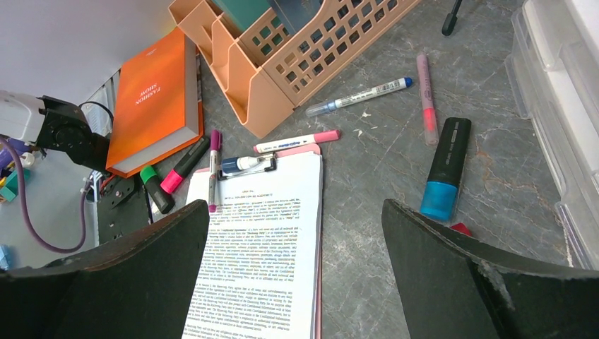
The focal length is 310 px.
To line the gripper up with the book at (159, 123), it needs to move 22 cm to the left.
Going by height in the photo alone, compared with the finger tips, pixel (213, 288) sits lower.
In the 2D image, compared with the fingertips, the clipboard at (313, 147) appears higher.
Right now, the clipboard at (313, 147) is 24 cm from the gripper tips.
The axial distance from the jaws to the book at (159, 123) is 29 cm.
